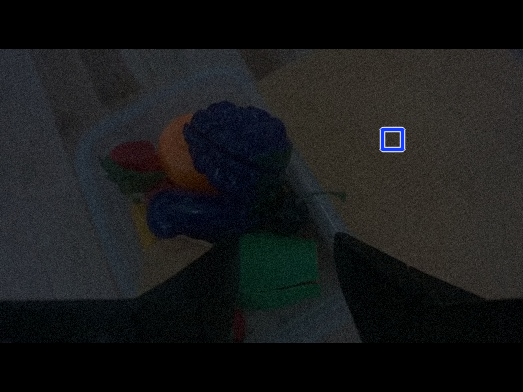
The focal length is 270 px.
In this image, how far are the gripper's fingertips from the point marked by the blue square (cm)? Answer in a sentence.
The distance from the fingertips to the point marked by the blue square is 11.5 cm.
